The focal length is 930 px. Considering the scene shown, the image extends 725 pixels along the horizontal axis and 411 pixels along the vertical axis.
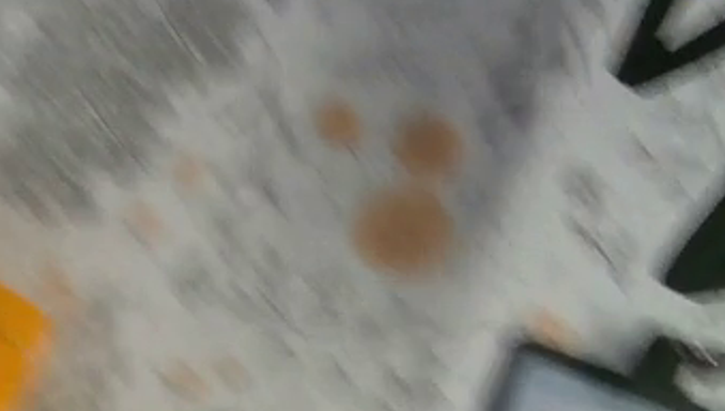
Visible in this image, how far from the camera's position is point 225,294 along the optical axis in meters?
0.368

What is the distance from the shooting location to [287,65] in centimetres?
41.2

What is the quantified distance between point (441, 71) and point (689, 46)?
119 millimetres

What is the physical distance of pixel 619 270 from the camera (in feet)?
1.275

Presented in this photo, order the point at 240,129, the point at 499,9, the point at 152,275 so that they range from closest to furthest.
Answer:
1. the point at 152,275
2. the point at 240,129
3. the point at 499,9

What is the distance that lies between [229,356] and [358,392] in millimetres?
51

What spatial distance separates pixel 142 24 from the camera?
0.414 m

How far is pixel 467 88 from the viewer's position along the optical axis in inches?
16.36

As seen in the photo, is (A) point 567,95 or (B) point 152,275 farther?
(A) point 567,95

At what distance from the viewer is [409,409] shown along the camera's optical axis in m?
0.357

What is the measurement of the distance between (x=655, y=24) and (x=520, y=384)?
0.440 feet

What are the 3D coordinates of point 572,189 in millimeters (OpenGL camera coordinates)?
(83, 6, -401)

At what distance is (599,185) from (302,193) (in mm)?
121

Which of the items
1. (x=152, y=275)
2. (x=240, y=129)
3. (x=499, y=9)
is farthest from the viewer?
(x=499, y=9)

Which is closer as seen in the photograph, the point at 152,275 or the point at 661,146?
the point at 152,275

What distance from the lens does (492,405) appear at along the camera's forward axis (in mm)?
360

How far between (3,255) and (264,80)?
5.35 inches

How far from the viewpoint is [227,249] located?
375 millimetres

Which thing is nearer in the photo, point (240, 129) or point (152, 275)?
point (152, 275)

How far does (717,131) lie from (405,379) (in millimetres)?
171

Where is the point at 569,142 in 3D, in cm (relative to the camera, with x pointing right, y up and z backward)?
(8.4, 2.6, -40.9)

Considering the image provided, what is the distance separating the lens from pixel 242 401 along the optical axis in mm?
352

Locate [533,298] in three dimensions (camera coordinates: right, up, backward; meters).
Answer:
(0.065, -0.037, -0.381)
